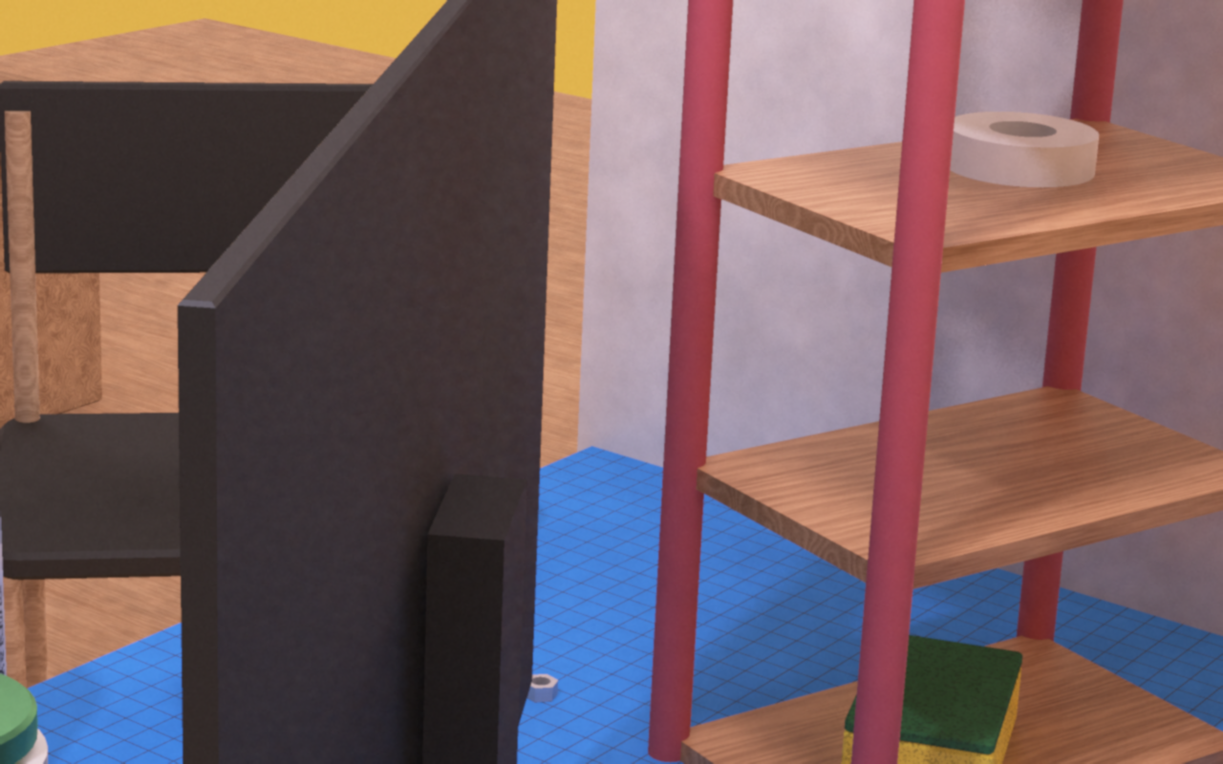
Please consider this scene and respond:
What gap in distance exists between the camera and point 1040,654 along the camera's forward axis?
1.41 metres

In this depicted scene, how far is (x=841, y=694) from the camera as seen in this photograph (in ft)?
4.43

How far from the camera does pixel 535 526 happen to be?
3.836ft

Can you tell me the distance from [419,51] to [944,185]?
0.36m

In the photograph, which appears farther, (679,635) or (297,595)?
(679,635)

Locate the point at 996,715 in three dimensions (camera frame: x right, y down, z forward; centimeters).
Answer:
(18.6, 16.1, 125.1)

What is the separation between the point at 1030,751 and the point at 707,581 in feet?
0.89

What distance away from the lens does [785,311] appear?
1.60m

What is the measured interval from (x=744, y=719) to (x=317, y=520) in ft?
2.27

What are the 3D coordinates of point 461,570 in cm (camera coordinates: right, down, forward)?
(-4.8, 6.1, 83.7)

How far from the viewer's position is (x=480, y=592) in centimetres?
83.9

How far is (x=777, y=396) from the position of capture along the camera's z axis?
1.62 m

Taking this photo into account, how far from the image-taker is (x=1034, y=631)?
1.43 m

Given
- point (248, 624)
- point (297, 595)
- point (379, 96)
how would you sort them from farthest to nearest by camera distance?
point (379, 96) → point (297, 595) → point (248, 624)

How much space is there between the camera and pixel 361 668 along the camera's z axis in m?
0.74

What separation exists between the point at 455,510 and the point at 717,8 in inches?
15.48

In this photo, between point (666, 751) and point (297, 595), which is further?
point (666, 751)
